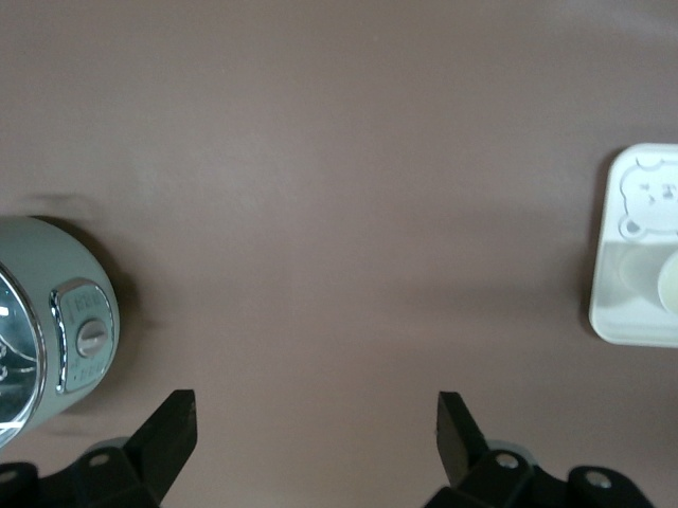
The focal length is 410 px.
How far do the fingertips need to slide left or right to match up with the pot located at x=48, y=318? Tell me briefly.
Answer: Approximately 27.7 centimetres left.
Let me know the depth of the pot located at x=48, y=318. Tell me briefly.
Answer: Close to 39.6 centimetres.
